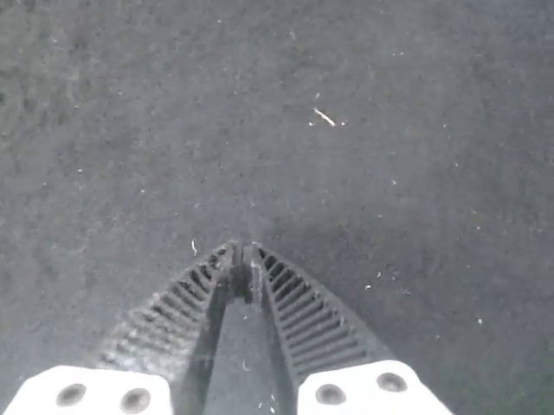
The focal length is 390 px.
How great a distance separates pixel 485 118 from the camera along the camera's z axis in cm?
13.5

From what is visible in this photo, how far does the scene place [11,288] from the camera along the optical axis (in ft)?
0.462

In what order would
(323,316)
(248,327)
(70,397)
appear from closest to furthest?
(70,397)
(323,316)
(248,327)

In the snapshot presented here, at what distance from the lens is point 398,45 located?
140mm

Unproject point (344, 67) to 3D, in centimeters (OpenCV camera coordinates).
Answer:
(2.1, -5.1, 14.0)

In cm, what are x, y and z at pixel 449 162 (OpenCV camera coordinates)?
(5.6, -1.5, 13.5)

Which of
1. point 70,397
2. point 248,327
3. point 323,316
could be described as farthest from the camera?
point 248,327

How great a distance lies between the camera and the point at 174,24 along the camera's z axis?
146 mm

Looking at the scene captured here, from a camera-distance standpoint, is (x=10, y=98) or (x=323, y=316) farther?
(x=10, y=98)

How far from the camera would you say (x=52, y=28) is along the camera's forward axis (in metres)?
0.149

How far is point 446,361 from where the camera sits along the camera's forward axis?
130 millimetres

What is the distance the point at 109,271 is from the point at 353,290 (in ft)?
0.282

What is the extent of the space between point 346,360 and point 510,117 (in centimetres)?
10.4

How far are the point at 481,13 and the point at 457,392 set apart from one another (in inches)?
5.16

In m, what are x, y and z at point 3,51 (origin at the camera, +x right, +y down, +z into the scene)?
(-0.109, -0.060, 0.149)

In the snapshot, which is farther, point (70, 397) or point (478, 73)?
point (478, 73)

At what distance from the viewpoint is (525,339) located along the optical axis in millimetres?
129

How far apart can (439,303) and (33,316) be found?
142mm

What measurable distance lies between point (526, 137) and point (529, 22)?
0.042 m

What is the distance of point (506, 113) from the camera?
0.444 feet

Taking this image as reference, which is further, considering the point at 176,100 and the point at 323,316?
the point at 176,100

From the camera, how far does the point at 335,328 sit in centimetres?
9.2
